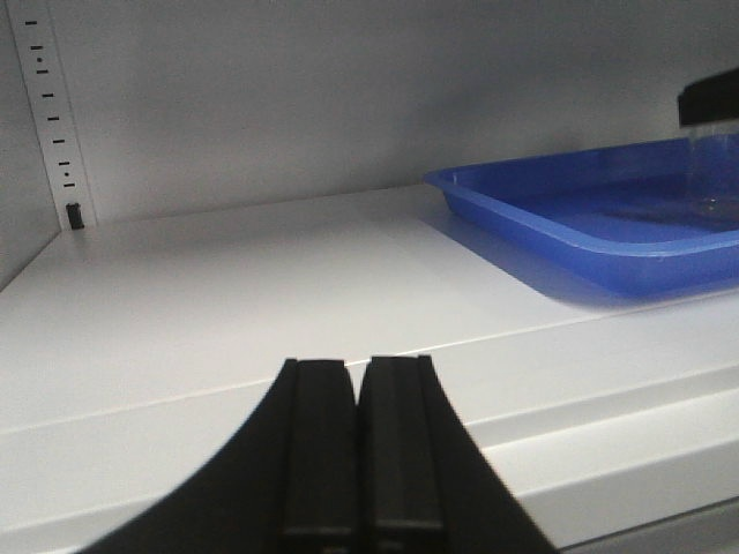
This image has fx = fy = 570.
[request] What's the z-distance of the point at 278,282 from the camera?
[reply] I'd say 349 millimetres.
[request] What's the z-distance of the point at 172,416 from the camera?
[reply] I'd say 215 millimetres.
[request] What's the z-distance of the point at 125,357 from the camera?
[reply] I'd say 266 millimetres.
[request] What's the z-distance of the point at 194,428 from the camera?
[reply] I'd say 206 millimetres.
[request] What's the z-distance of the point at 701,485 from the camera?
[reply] I'd say 188 millimetres.
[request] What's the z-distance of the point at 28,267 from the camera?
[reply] I'd say 425 millimetres.
